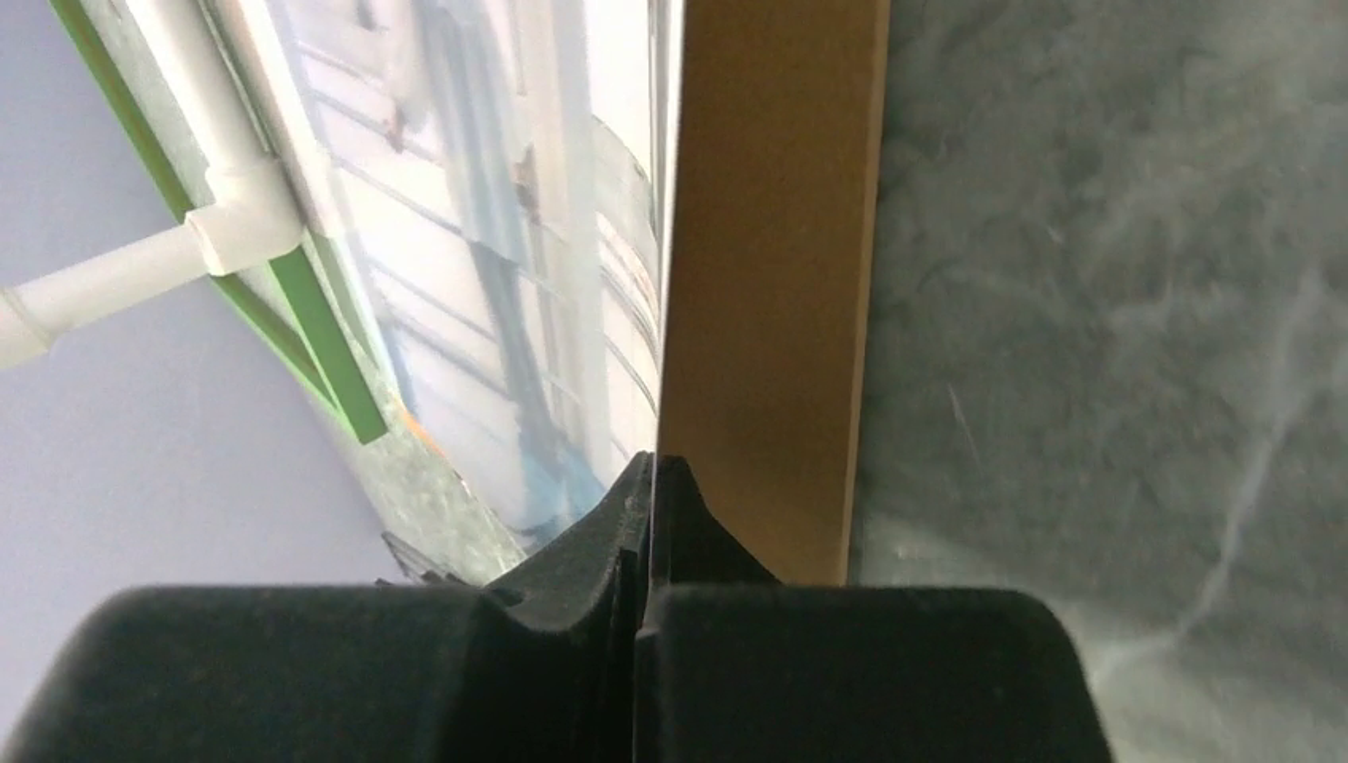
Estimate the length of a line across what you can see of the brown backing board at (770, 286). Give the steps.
Real span ~ 3.3 cm
Opposite edges: (670, 280), (867, 293)
Span in pixels = sqrt((867 - 670)**2 + (293 - 280)**2) = 197 px
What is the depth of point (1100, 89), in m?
0.073
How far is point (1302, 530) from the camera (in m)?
0.079
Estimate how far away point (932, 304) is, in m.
0.101
